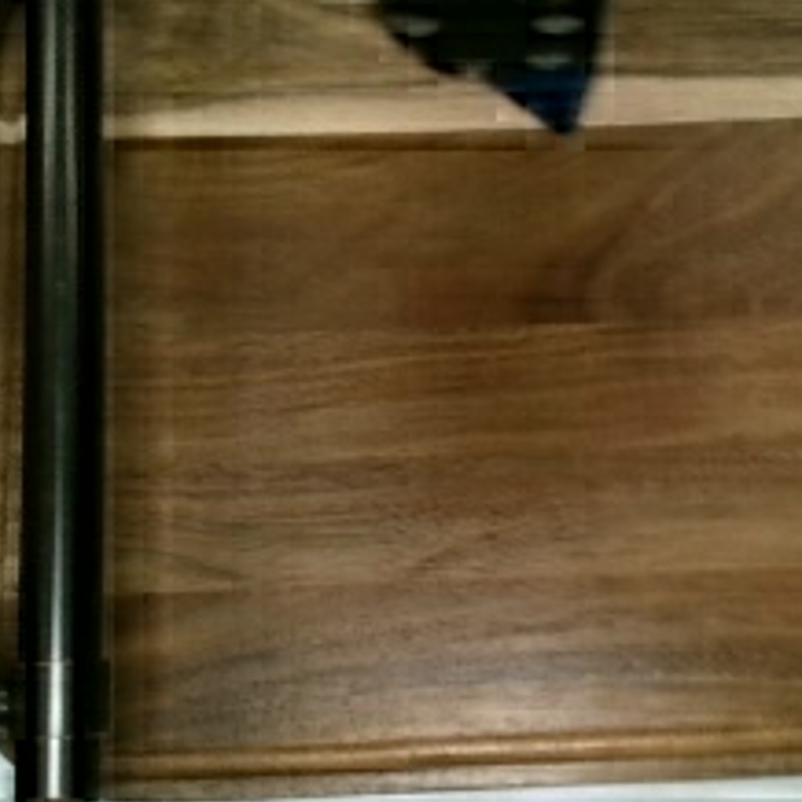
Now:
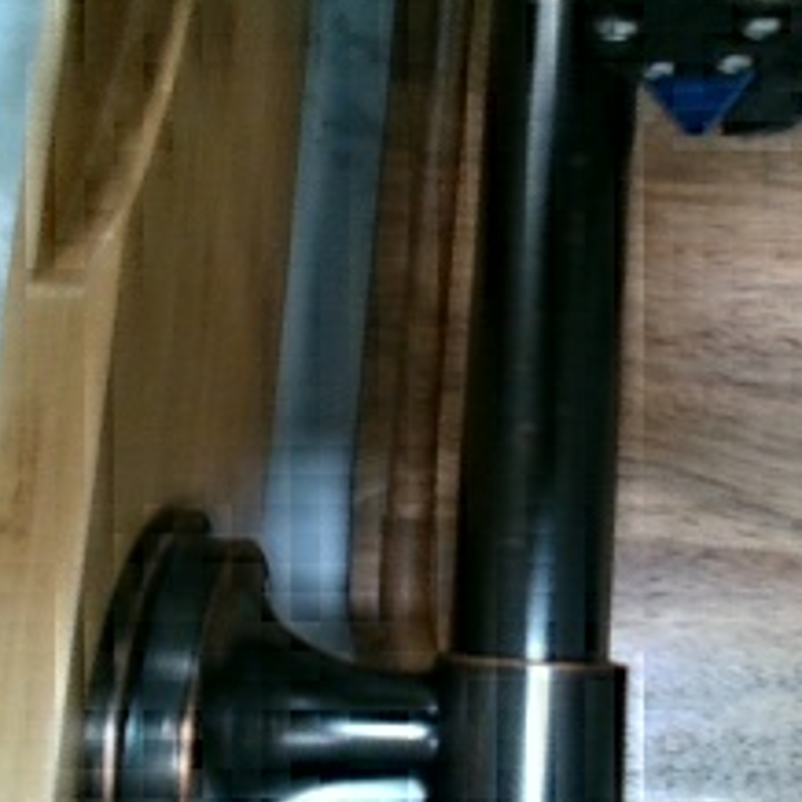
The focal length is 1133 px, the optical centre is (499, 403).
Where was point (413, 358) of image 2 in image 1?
out of view
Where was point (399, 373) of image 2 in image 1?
out of view
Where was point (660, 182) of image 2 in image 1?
[134, 380]
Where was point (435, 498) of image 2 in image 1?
[8, 583]
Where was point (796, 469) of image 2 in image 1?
[219, 540]
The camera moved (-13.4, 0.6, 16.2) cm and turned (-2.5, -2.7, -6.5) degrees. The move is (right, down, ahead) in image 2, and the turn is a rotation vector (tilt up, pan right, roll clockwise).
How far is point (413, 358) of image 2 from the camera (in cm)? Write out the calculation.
In image 1: out of view, so can't triangulate
Depth by eye ≈ 21.8 cm
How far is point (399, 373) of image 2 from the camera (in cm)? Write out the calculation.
In image 1: out of view, so can't triangulate
Depth by eye ≈ 21.7 cm
